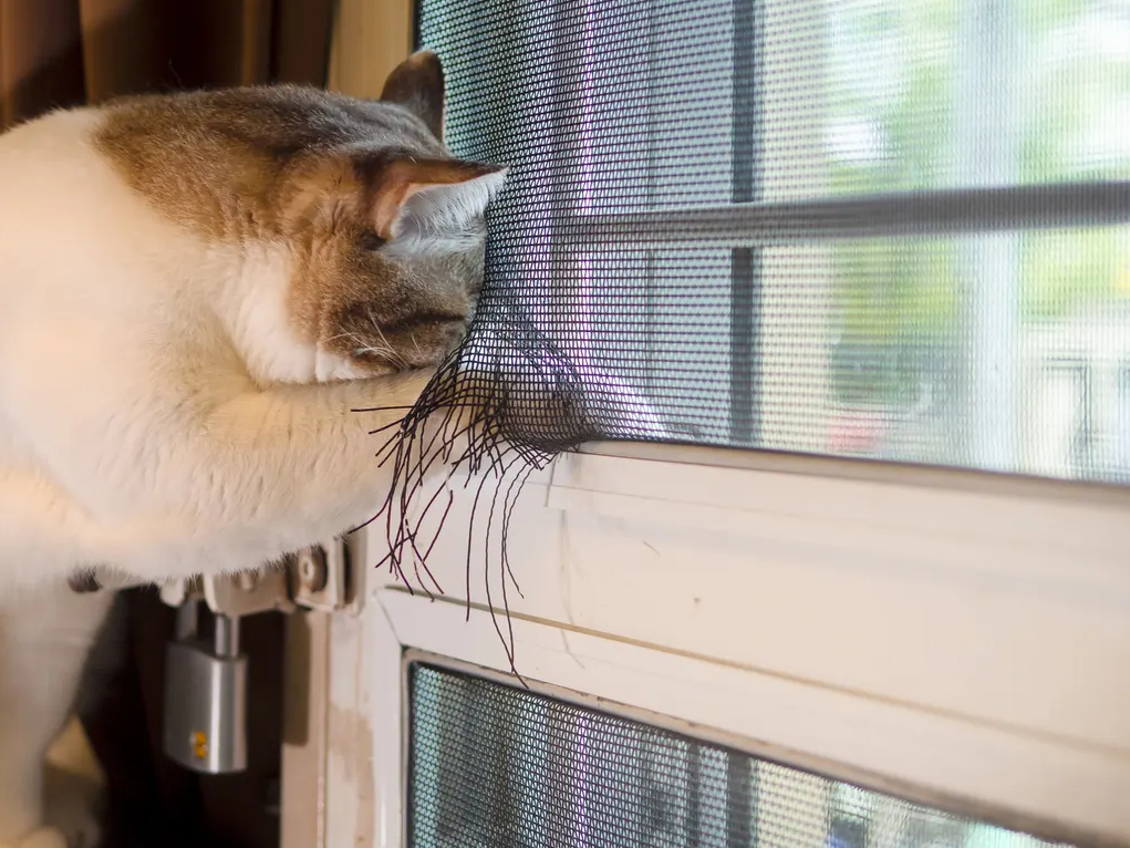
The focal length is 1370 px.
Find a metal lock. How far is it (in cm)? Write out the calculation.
Location: (205, 694)
Edges: (195, 600), (210, 774)
Apparent size = √((210 − 195)² + (774 − 600)²) = 175 px
Physical size ≈ 6.6 cm
Depth = focal length × physical size / apparent size = 1370 × 6.6 / 175 = 51.7 cm
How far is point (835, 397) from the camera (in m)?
0.338
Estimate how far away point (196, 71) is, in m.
0.543
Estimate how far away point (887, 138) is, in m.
0.326
